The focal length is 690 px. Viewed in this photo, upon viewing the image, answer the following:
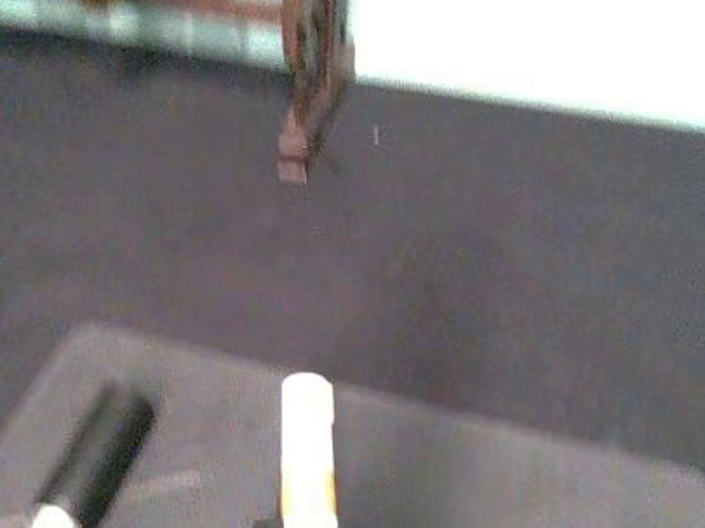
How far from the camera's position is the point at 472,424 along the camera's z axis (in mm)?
234

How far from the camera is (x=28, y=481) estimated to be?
20.6 centimetres

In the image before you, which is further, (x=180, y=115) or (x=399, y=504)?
(x=180, y=115)

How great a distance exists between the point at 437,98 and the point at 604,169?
95 mm

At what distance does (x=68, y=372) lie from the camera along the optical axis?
9.38 inches

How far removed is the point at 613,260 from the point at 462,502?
0.134 meters

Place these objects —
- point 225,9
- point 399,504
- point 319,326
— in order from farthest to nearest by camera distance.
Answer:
point 225,9
point 319,326
point 399,504

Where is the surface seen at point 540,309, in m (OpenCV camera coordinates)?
(0.072, 0.018, 0.274)

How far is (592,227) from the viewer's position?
310 millimetres

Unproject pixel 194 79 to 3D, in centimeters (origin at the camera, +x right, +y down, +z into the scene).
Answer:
(-9.0, -10.4, 38.7)

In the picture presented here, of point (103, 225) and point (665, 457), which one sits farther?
point (103, 225)

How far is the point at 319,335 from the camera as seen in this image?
0.258 m

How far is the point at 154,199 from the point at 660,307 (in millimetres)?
218

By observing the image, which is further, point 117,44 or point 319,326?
point 117,44

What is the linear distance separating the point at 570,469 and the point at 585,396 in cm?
3.1

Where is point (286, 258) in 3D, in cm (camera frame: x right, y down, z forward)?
(-2.8, -0.2, 28.7)

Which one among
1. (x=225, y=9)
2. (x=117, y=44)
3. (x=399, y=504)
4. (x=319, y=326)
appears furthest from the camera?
(x=117, y=44)

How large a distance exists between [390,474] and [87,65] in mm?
304

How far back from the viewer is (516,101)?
0.381m

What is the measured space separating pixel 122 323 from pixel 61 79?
19.5cm

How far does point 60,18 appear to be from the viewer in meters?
0.425

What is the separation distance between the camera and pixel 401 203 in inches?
12.48

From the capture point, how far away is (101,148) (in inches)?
13.27
